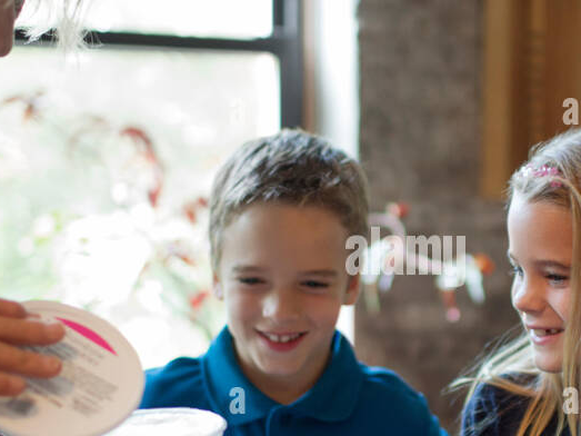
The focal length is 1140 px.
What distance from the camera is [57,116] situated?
2.60 m

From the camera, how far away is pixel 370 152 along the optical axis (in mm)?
2663

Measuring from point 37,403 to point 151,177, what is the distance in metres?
1.71

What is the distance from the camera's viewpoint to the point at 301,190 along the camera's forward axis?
5.56ft

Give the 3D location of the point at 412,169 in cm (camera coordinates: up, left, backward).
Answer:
(11, -29, -271)

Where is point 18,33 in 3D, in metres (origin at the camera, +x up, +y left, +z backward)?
(0.39, 0.58, -2.59)

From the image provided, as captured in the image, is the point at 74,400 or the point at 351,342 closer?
the point at 74,400

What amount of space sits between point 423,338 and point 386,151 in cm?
45

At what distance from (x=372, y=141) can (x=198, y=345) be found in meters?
0.62

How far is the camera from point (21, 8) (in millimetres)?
1194

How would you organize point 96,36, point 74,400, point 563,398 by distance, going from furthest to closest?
point 96,36, point 563,398, point 74,400

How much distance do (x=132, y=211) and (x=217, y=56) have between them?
17.0 inches

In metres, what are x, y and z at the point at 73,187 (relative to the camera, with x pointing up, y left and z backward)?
(0.06, 0.48, -2.61)

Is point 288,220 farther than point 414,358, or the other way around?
point 414,358

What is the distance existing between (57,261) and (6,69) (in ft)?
1.39

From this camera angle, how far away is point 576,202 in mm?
1456

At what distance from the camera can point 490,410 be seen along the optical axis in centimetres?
155

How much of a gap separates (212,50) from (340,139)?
36cm

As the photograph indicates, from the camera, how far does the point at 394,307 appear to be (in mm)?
2668

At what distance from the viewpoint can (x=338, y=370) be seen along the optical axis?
5.68 ft

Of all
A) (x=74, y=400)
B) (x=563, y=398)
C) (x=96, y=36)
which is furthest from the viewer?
(x=96, y=36)

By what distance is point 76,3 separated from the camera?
1242 mm

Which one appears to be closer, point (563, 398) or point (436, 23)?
point (563, 398)
